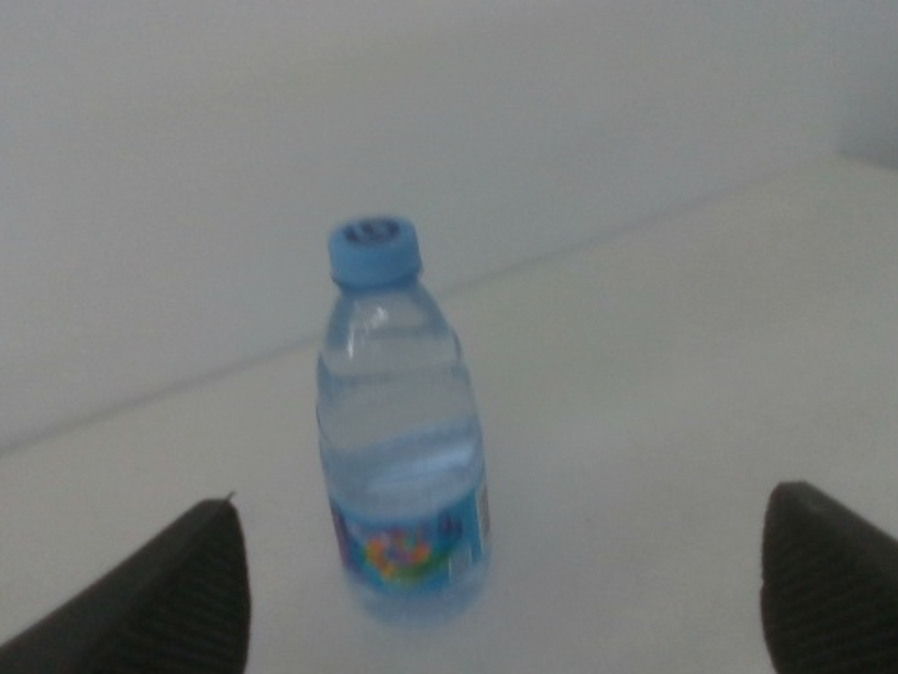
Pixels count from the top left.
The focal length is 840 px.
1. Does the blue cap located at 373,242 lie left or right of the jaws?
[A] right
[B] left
B
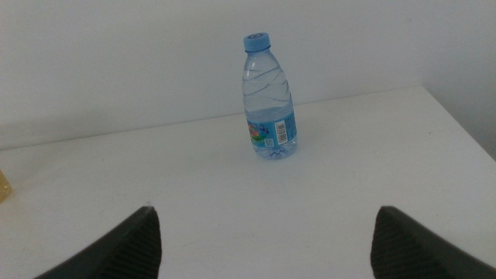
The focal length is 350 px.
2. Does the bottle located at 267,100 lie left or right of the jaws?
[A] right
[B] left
A
